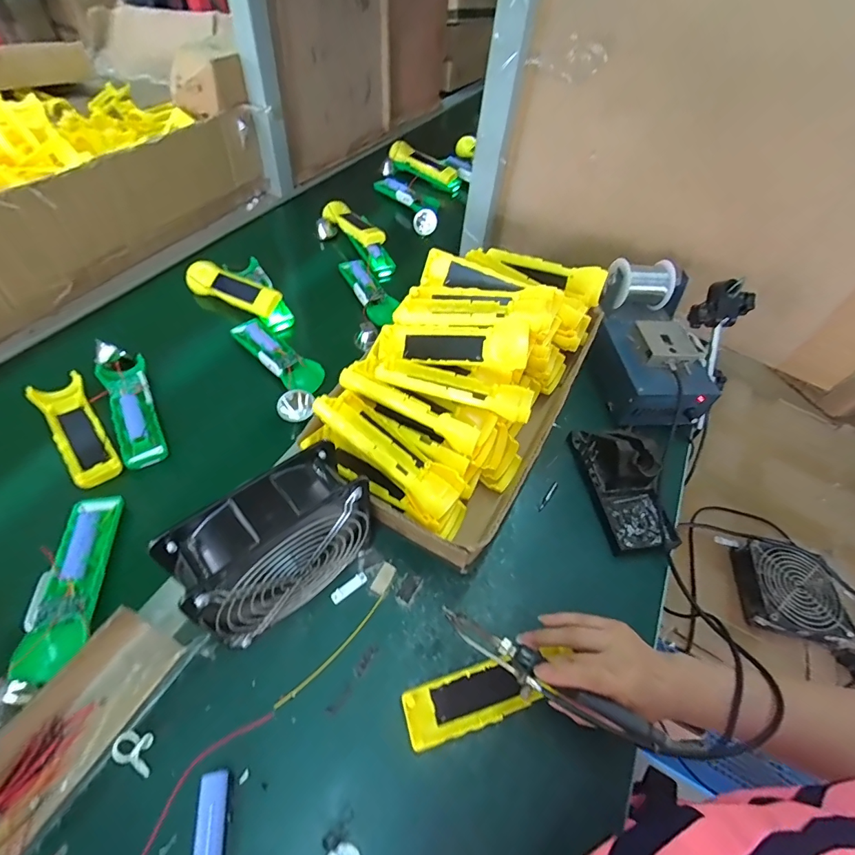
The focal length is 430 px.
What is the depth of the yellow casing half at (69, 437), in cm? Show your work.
Endpoints: (55, 390), (99, 486)
True size ≈ 12.0 cm
Apparent size = √((99 - 55)² + (486 - 390)²) = 106 px
Distance = focal length · true size / apparent size = 430 · 12.0 / 106 = 48.7 cm
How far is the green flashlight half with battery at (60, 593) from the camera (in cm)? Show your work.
Endpoints: (104, 497), (35, 687)
True size ≈ 18.4 cm
Apparent size = √((104 - 35)² + (687 - 497)²) = 202 px
Distance = focal length · true size / apparent size = 430 · 18.4 / 202 = 39.2 cm
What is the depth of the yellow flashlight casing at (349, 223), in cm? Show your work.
Endpoints: (327, 203), (382, 244)
True size ≈ 12.4 cm
Apparent size = √((382 - 327)² + (244 - 203)²) = 69 px
Distance = focal length · true size / apparent size = 430 · 12.4 / 69 = 77.3 cm
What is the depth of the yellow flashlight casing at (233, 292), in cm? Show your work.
Endpoints: (186, 270), (274, 309)
True size ≈ 14.5 cm
Apparent size = √((274 - 186)² + (309 - 270)²) = 96 px
Distance = focal length · true size / apparent size = 430 · 14.5 / 96 = 64.9 cm
